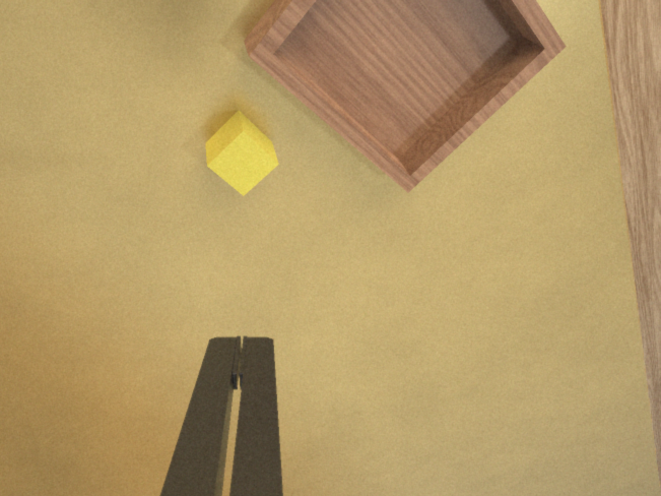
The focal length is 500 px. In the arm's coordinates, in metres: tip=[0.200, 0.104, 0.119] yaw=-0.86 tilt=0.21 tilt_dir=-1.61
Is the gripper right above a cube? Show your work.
Cube: at (241, 153)
Going straight down, the gripper lands at: (220, 163)
Error right in the picture ≈ 0.009 m
Error up in the picture ≈ 0.004 m
Picture right, in the arm's axes = (cos(yaw), sin(yaw)) = (cos(-0.86), sin(-0.86)) = (0.652, -0.758)
Picture up, in the arm's axes = (-sin(yaw), cos(yaw)) = (0.758, 0.652)
Move = error right · picture right + error up · picture up = 0.009 · (0.652, -0.758) + 0.004 · (0.758, 0.652) = (0.009, -0.004) m
Goal = tip + move = (0.200, 0.104) + (0.009, -0.004) = (0.209, 0.100) m
Distance to move = √(0.009² + (-0.004)²) = 0.010 m
Lined up (within 0.02 m)? 0.010 < 0.02, so yes
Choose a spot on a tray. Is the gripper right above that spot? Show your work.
Tray: at (404, 69)
Going straight down, the gripper lands at: (220, 163)
Error right in the picture ≈ 0.086 m
Error up in the picture ≈ 0.031 m
Picture right, in the arm's axes = (cos(yaw), sin(yaw)) = (cos(-0.86), sin(-0.86)) = (0.652, -0.758)
Picture up, in the arm's axes = (-sin(yaw), cos(yaw)) = (0.758, 0.652)
Move = error right · picture right + error up · picture up = 0.086 · (0.652, -0.758) + 0.031 · (0.758, 0.652) = (0.080, -0.045) m
Goal = tip + move = (0.200, 0.104) + (0.080, -0.045) = (0.280, 0.059) m
Distance to move = √(0.080² + (-0.045)²) = 0.092 m
Lined up (within 0.02 m)? 0.092 ≥ 0.02, so no
